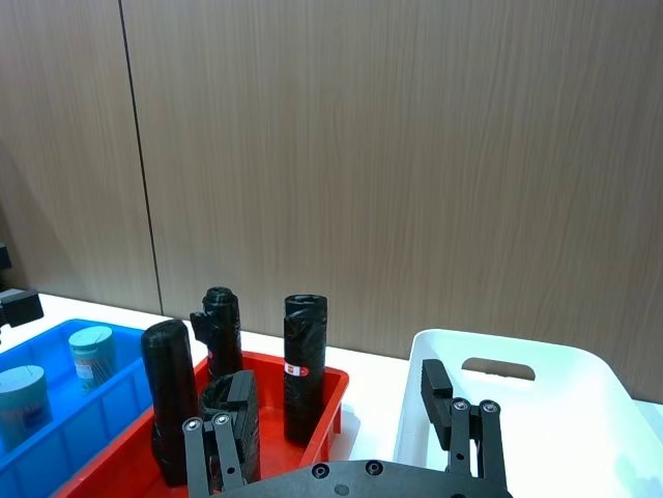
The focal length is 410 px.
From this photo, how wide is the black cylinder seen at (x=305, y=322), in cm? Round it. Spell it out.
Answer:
Four centimetres.
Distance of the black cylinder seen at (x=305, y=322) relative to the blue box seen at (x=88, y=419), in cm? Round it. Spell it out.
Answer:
Twenty-five centimetres.
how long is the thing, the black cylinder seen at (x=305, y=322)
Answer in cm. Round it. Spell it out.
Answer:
Sixteen centimetres.
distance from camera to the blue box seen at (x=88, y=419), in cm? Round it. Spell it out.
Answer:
Forty-two centimetres.
